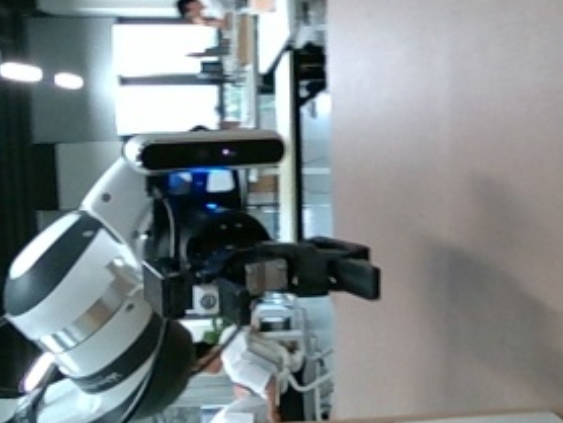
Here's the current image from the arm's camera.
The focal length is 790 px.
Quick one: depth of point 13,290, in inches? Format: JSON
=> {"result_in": 23.7}
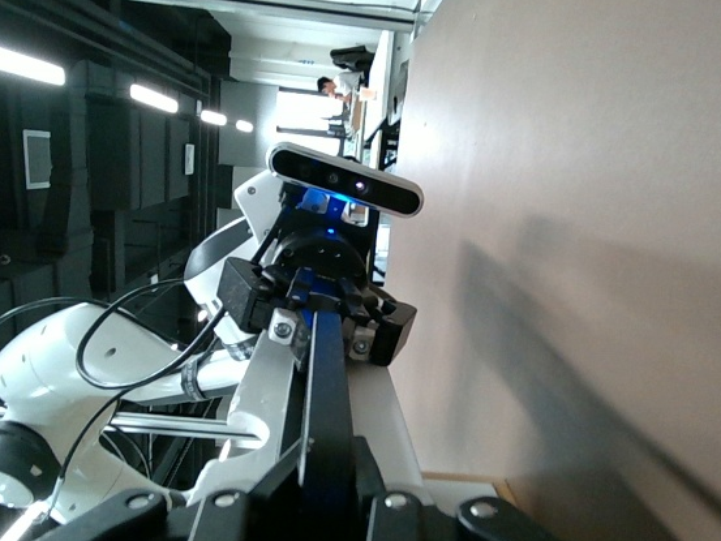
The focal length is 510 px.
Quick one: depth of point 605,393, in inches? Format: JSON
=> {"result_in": 10.9}
